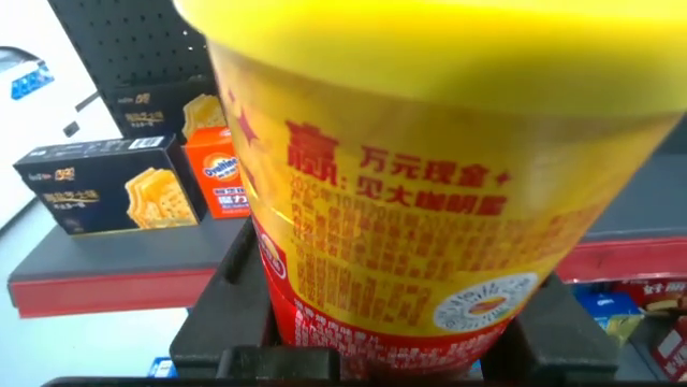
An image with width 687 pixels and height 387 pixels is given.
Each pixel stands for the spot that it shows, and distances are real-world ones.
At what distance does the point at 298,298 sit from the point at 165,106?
20.68 inches

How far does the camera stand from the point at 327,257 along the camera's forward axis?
0.06m

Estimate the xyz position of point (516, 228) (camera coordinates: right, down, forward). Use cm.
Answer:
(2.4, 0.4, 4.8)

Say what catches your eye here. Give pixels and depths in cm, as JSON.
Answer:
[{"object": "glossy cylindrical chip canister", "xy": [429, 194], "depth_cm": 4.4}, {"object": "red-edged shelf", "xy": [117, 289], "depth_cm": 36.0}]

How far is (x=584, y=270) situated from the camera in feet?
1.14

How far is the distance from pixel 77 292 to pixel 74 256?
0.04 m

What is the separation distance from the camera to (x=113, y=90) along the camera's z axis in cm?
49.6

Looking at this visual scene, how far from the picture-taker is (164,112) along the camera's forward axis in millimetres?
512

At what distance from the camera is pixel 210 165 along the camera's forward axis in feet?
1.19

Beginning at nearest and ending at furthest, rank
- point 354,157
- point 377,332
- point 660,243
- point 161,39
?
point 354,157
point 377,332
point 660,243
point 161,39

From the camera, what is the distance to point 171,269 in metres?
0.36

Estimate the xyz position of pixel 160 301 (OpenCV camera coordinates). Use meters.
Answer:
(-0.190, 0.107, 0.369)

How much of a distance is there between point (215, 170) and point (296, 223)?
33.7cm

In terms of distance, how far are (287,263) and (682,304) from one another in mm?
911

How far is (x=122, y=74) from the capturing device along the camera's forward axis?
0.52 meters

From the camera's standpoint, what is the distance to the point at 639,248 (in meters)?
0.34

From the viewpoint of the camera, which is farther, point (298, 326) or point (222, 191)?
point (222, 191)

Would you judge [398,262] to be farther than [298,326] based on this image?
No
